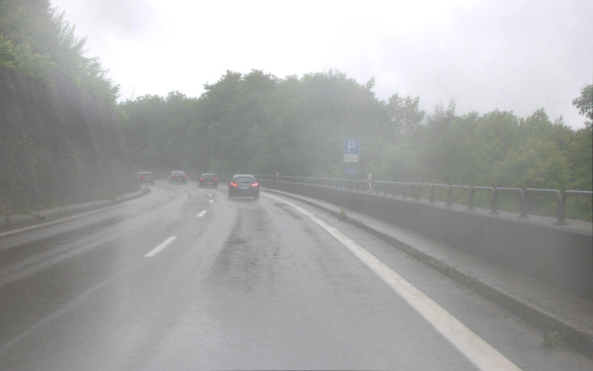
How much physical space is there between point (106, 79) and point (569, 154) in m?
33.9

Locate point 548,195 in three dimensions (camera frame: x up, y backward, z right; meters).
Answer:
(-0.94, -73.38, 17.61)

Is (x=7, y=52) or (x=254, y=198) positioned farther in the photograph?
(x=254, y=198)

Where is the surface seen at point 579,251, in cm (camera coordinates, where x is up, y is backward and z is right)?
(-76, -1157, 311)

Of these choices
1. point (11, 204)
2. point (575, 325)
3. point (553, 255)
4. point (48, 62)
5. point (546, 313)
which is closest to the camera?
point (575, 325)

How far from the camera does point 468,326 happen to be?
10.6m

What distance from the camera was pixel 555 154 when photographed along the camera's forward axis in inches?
3027

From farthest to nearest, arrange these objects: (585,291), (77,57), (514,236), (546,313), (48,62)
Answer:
(77,57) > (48,62) > (514,236) > (585,291) > (546,313)

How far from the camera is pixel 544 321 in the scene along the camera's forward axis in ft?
33.4

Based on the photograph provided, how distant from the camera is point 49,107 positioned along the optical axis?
41.8 m

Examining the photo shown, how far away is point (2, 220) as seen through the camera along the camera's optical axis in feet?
92.7

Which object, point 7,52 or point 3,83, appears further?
point 7,52

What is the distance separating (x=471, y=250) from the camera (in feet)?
59.8

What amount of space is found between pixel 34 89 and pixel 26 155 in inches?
219

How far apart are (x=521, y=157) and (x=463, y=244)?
5853cm

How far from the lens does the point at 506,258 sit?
15.3 metres

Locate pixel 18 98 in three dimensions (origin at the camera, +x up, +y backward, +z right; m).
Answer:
(2.86, -36.68, -9.55)

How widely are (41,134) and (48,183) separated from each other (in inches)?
91.7

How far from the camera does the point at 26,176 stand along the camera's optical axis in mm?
34348

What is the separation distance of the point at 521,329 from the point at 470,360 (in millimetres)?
1462

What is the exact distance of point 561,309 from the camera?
1064 centimetres

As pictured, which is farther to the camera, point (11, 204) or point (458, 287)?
point (11, 204)

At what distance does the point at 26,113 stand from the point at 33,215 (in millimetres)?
6526
